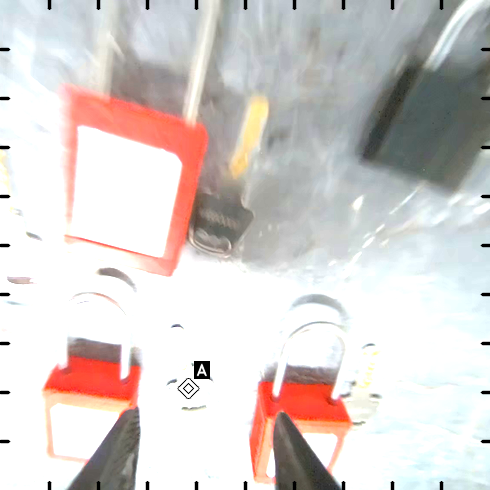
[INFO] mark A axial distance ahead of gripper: 4.1 centimetres.
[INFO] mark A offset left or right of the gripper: Left by 0.7 centimetres.
